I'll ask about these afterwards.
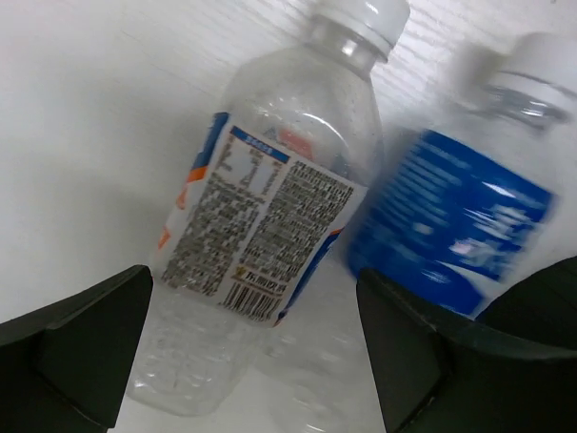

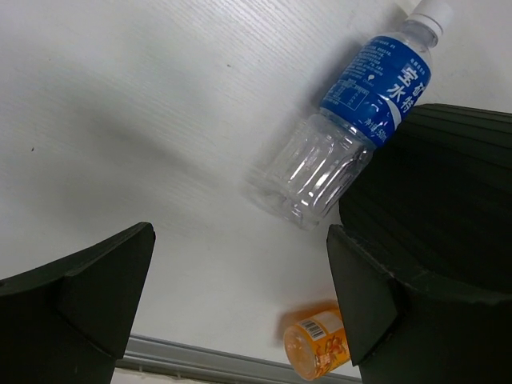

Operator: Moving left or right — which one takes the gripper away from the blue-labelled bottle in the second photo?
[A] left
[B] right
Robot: [A] left
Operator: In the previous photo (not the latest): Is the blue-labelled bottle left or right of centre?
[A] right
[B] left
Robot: [A] right
